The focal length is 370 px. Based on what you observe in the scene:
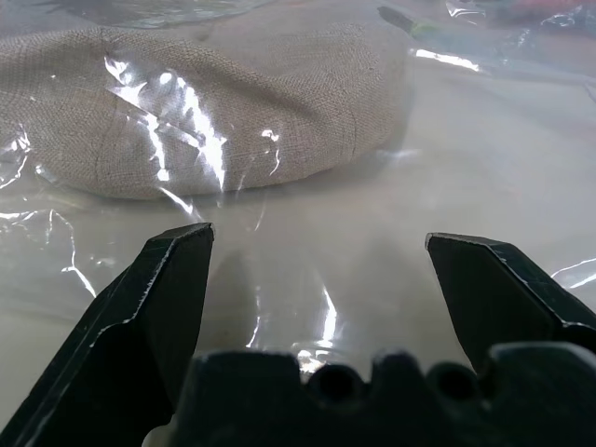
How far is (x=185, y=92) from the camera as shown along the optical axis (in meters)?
0.12

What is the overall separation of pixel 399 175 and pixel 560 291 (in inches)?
3.41

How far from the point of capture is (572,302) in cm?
6.1

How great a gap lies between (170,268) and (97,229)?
2.48 inches

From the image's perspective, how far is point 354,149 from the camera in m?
0.13

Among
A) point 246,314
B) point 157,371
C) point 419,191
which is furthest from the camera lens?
point 419,191

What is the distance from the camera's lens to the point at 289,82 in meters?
0.12

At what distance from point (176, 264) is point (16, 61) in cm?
9.5

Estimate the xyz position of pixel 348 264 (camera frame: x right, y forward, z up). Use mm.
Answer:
(17, 119, -13)

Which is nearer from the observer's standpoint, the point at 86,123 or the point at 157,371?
the point at 157,371

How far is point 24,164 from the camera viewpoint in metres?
0.12

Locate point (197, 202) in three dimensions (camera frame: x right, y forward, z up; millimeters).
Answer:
(-33, 127, 7)

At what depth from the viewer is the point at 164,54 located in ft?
0.39

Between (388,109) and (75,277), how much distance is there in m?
0.12

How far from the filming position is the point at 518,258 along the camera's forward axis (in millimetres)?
71

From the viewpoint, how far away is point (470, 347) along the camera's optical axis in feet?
0.26

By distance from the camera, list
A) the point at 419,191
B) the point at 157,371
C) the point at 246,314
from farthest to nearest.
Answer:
the point at 419,191 > the point at 246,314 > the point at 157,371

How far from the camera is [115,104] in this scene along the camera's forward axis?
12.2cm

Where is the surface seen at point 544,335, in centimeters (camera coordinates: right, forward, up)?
(4.1, 6.1, -1.9)

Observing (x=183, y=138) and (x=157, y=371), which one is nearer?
(x=157, y=371)

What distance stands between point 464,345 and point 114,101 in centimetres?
12.7

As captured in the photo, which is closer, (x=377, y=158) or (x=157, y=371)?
(x=157, y=371)

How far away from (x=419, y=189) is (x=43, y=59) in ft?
0.45
